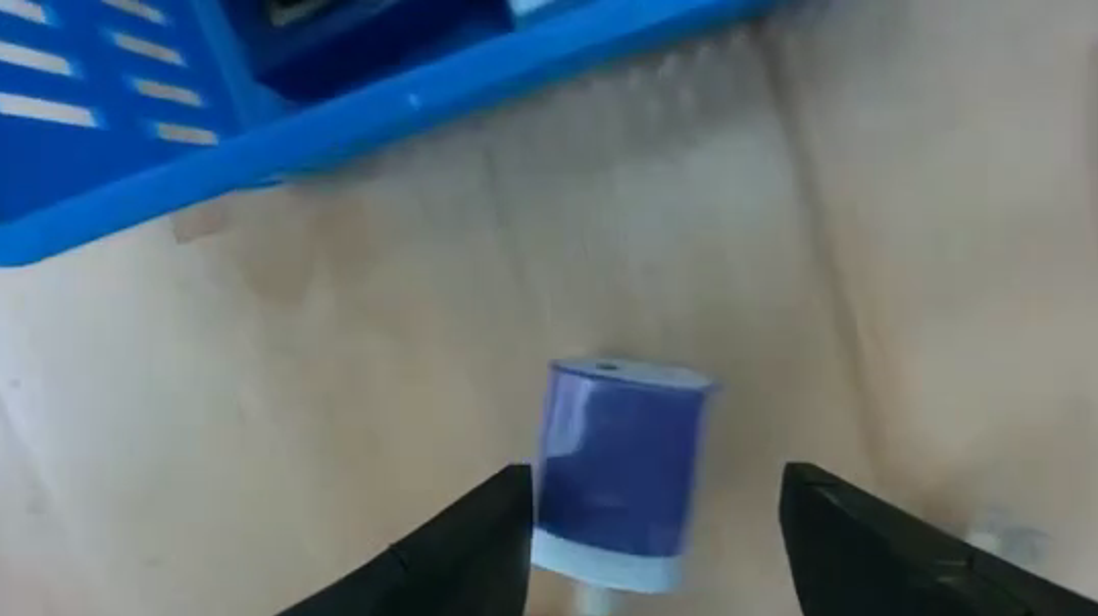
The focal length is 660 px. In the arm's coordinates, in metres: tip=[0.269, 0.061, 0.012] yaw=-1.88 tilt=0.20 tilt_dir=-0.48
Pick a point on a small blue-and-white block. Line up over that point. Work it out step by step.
Small blue-and-white block: at (621, 474)
Where the gripper would land: (663, 488)
Offset right in the image ≈ -0.007 m
Offset up in the image ≈ 0.002 m
Image right, in the arm's axes = (cos(yaw), sin(yaw)) = (cos(-1.88), sin(-1.88)) = (-0.304, -0.953)
Image up, in the arm's axes = (-sin(yaw), cos(yaw)) = (0.953, -0.304)
Move = offset right × image right + offset up × image up = -0.007 × (-0.304, -0.953) + 0.002 × (0.953, -0.304) = (0.004, 0.006) m
Target = tip + move = (0.269, 0.061) + (0.004, 0.006) = (0.273, 0.067) m
Distance to move = √(0.004² + 0.006²) = 0.007 m
Lined up already (within 0.02 m)? 0.007 < 0.02, so yes
